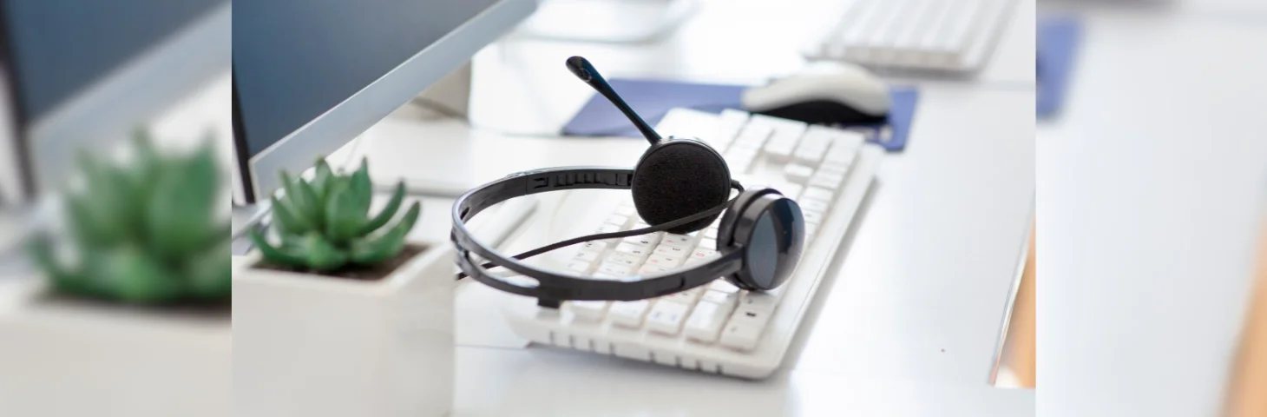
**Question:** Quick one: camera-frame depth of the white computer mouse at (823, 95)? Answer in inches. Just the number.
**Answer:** 54.0

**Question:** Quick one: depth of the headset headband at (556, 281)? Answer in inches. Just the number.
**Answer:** 36.1

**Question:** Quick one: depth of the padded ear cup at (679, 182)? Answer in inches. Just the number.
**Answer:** 41.7

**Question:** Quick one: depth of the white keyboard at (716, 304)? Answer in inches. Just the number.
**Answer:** 37.5

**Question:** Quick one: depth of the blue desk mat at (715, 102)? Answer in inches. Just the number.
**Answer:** 57.0

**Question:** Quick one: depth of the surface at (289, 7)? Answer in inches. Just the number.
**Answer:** 37.0

